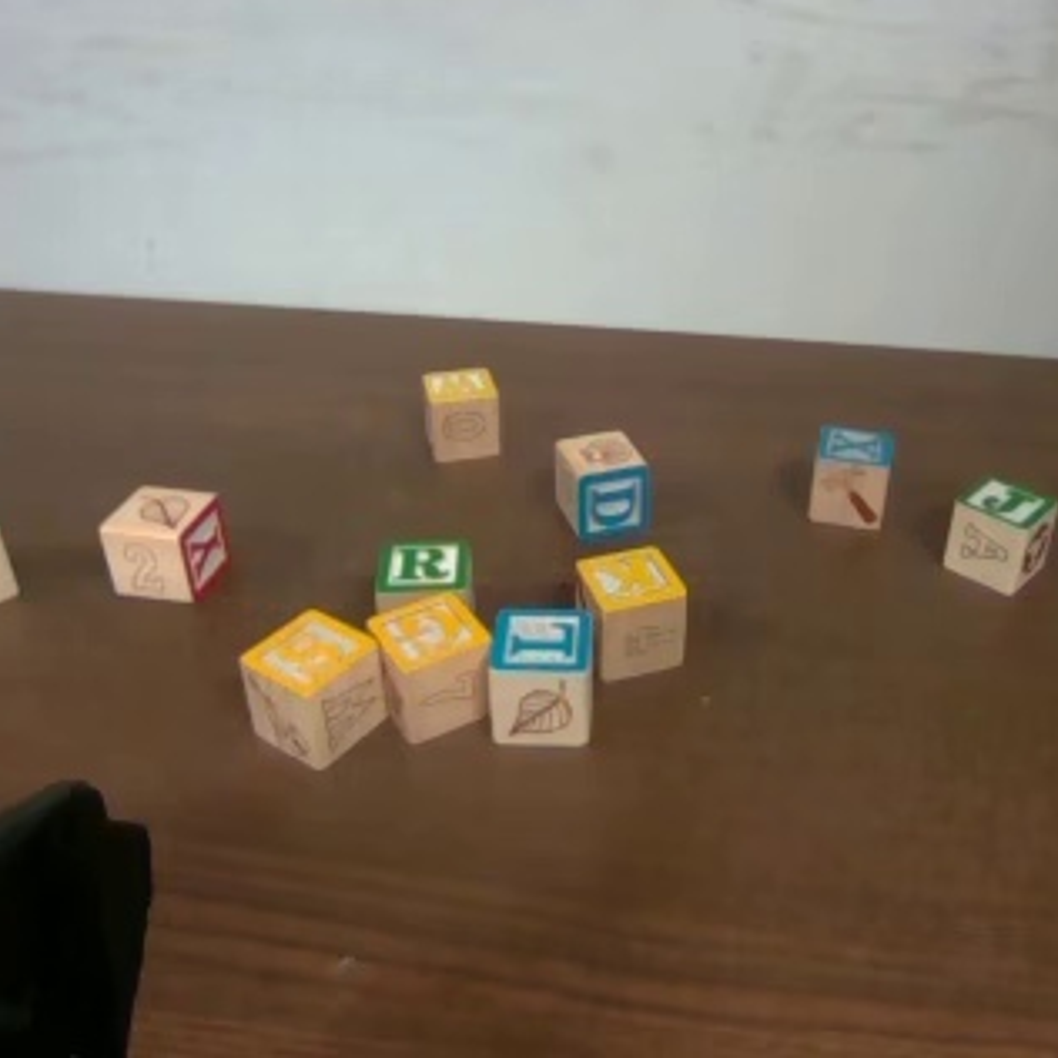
The blue-faced cube at (544, 637) appears at a camera distance of 13.4 inches.
The blue-faced cube at (544, 637) is approximately 1.2 inches in width.
In this image, the depth of the yellow block at (634, 577) is roughly 14.5 inches.
